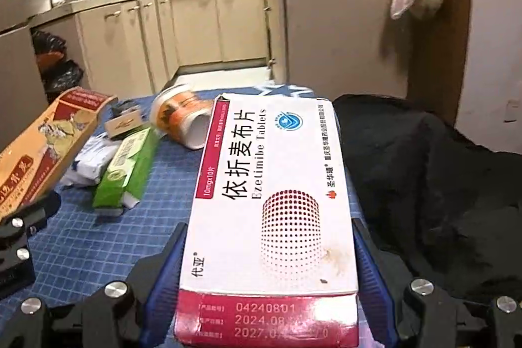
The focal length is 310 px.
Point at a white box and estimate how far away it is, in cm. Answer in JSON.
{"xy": [268, 290], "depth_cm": 8.7}
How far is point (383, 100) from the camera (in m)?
1.019
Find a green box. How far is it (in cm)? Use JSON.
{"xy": [121, 188], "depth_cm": 30.1}
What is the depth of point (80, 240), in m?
0.262
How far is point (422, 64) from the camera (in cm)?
102.2
